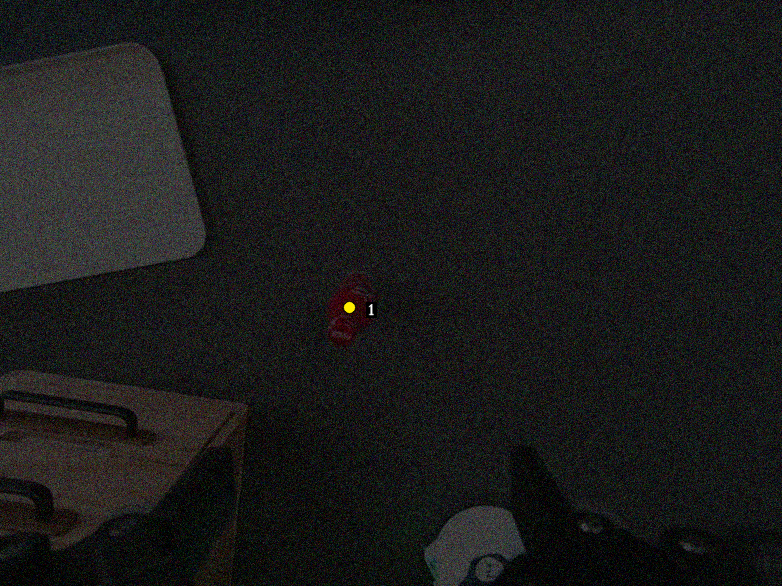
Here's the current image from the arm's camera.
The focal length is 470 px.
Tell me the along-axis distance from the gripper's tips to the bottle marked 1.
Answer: approximately 13.9 inches
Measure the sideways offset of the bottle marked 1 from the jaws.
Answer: left by 1.7 inches
